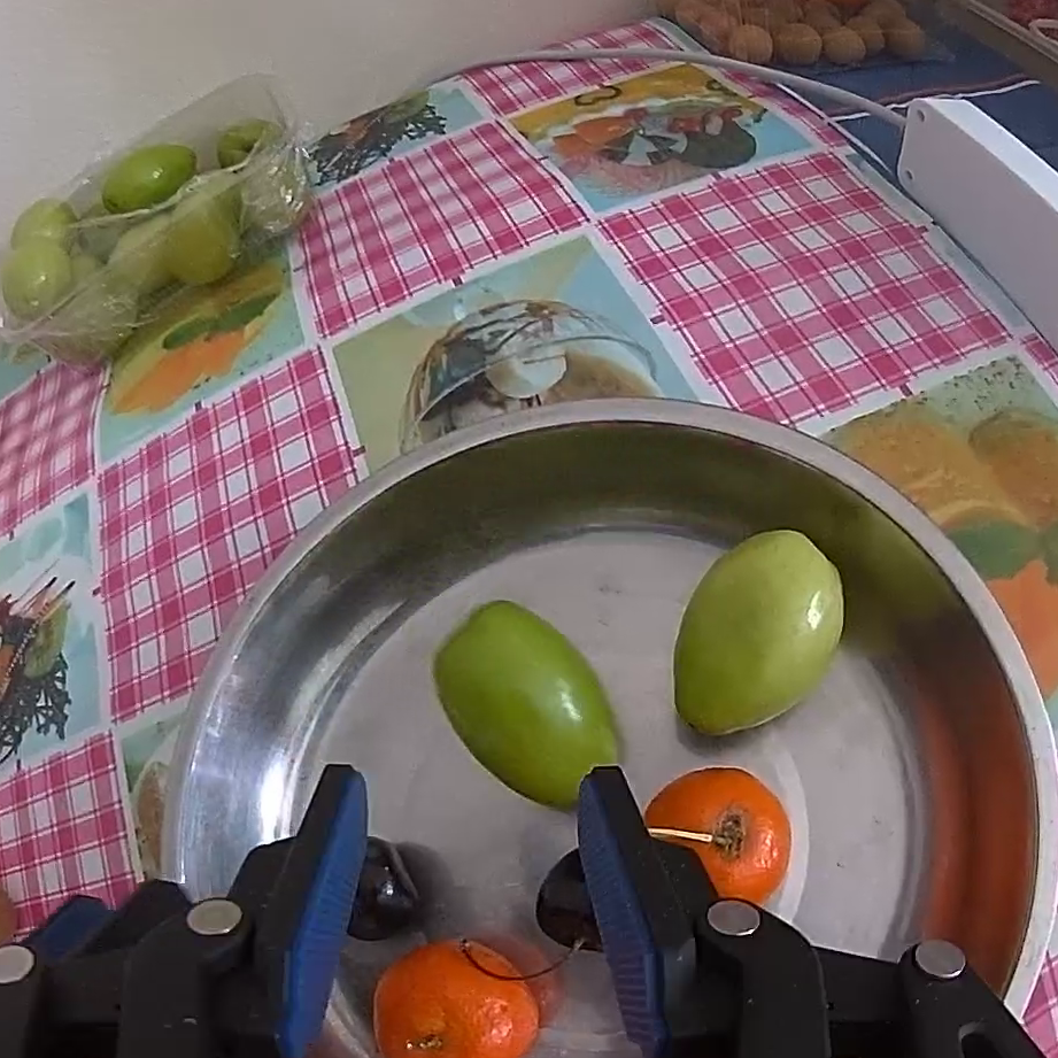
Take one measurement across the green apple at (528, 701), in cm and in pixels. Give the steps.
Real size ≈ 3.6 cm
Opposite edges: (473, 755), (579, 653)
Size in pixels = √((579 - 473)² + (755 - 653)²) = 147 px
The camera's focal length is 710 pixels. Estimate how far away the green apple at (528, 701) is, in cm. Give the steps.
Distance = focal length · real size / size in pixels = 710 · 3.6 / 147 = 17.4 cm
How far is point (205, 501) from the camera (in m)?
0.268
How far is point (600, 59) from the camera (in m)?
0.314
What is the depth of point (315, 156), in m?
0.354
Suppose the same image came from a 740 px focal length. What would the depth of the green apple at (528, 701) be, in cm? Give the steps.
Distance = focal length · real size / size in pixels = 740 · 3.6 / 147 = 18.1 cm
